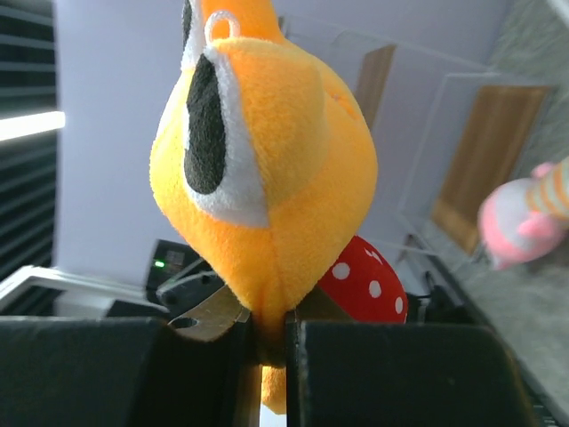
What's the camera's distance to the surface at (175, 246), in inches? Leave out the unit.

14.4

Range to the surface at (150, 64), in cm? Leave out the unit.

71.5

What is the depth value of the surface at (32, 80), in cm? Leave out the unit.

241.9

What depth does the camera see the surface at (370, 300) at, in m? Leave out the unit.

0.144

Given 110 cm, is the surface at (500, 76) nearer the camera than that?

Yes.

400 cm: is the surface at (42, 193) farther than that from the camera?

No.

